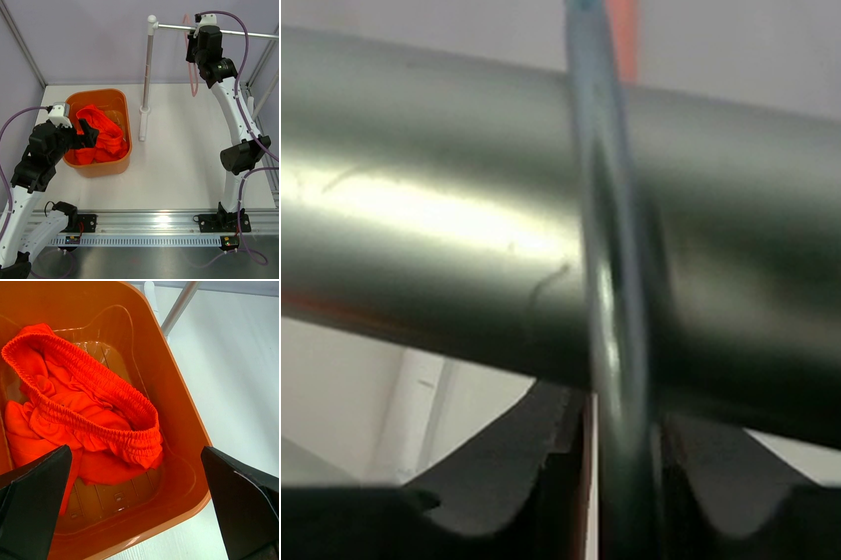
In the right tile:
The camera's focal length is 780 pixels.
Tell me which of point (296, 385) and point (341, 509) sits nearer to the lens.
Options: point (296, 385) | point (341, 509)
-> point (341, 509)
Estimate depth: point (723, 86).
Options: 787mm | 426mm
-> 426mm
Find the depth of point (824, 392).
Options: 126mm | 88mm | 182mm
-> 88mm
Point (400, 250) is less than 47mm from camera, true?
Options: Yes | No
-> No
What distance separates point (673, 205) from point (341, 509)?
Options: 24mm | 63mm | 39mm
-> 63mm
